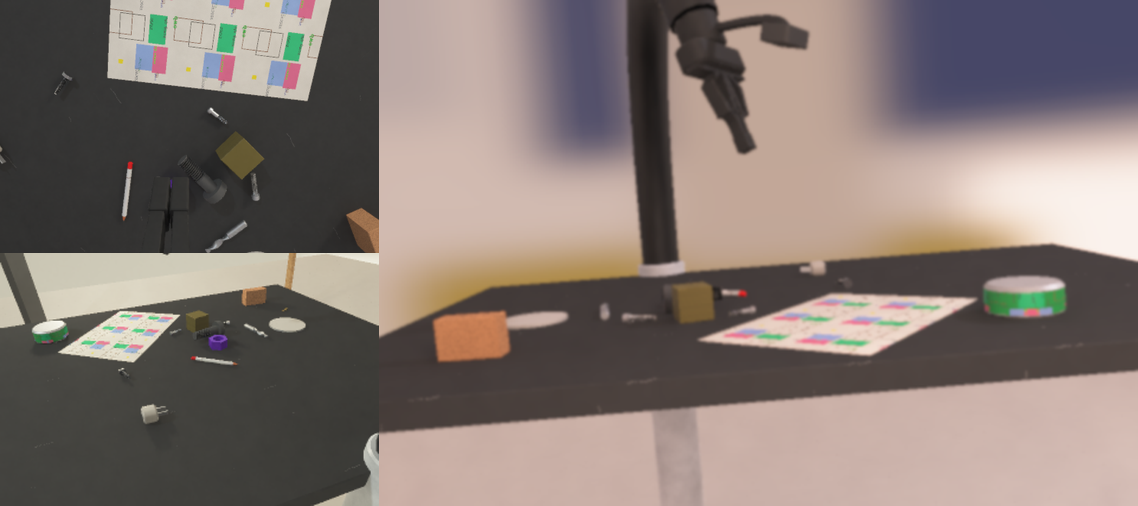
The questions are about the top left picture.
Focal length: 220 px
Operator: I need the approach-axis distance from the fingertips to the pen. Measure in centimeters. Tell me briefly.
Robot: 14.4 centimeters in the pointing direction.
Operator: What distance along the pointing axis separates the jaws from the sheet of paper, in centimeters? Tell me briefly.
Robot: 25.1 centimeters more.
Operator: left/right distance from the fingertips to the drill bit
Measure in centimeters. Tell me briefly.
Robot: Maybe 8.0 centimeters to the right.
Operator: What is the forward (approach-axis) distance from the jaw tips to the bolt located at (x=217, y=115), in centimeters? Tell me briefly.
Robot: Roughly 19.5 centimeters.
